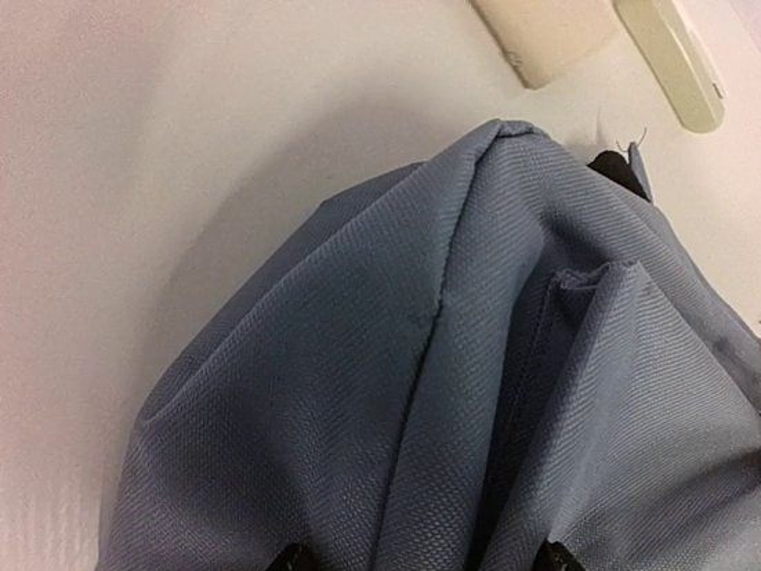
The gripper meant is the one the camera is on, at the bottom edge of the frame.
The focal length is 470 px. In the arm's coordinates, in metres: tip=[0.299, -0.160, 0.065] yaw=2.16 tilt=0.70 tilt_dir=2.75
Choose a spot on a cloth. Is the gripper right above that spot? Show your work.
Cloth: pixel (456, 361)
Spot straight below the gripper: (431, 561)
Gap right in the image ≈ 0.003 m
Gap up in the image ≈ 0.045 m
Image right, in the arm's axes = (cos(yaw), sin(yaw)) = (cos(2.16), sin(2.16)) = (-0.556, 0.831)
Image up, in the arm's axes = (-sin(yaw), cos(yaw)) = (-0.831, -0.556)
Move = gap right × image right + gap up × image up = 0.003 × (-0.556, 0.831) + 0.045 × (-0.831, -0.556) = (-0.039, -0.023) m
Goal = tip + move = (0.299, -0.160) + (-0.039, -0.023) = (0.260, -0.183) m
Distance to move = √((-0.039)² + (-0.023)²) = 0.045 m
Lined up (within 0.02 m)? 0.045 ≥ 0.02, so no
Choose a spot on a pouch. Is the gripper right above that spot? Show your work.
Pouch: pixel (373, 332)
Spot straight below the gripper: (431, 561)
Gap right in the image ≈ -0.007 m
Gap up in the image ≈ 0.050 m
Image right, in the arm's axes = (cos(yaw), sin(yaw)) = (cos(2.16), sin(2.16)) = (-0.556, 0.831)
Image up, in the arm's axes = (-sin(yaw), cos(yaw)) = (-0.831, -0.556)
Move = gap right × image right + gap up × image up = -0.007 × (-0.556, 0.831) + 0.050 × (-0.831, -0.556) = (-0.038, -0.034) m
Goal = tip + move = (0.299, -0.160) + (-0.038, -0.034) = (0.261, -0.194) m
Distance to move = √((-0.038)² + (-0.034)²) = 0.051 m
Lined up (within 0.02 m)? 0.051 ≥ 0.02, so no
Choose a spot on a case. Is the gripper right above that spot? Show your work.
Case: pixel (673, 62)
Spot straight below the gripper: (431, 561)
Gap right in the image ≈ 0.203 m
Gap up in the image ≈ 0.196 m
Image right, in the arm's axes = (cos(yaw), sin(yaw)) = (cos(2.16), sin(2.16)) = (-0.556, 0.831)
Image up, in the arm's axes = (-sin(yaw), cos(yaw)) = (-0.831, -0.556)
Move = gap right × image right + gap up × image up = 0.203 × (-0.556, 0.831) + 0.196 × (-0.831, -0.556) = (-0.276, 0.060) m
Goal = tip + move = (0.299, -0.160) + (-0.276, 0.060) = (0.023, -0.100) m
Distance to move = √((-0.276)² + 0.060²) = 0.282 m
Lined up (within 0.02 m)? 0.282 ≥ 0.02, so no
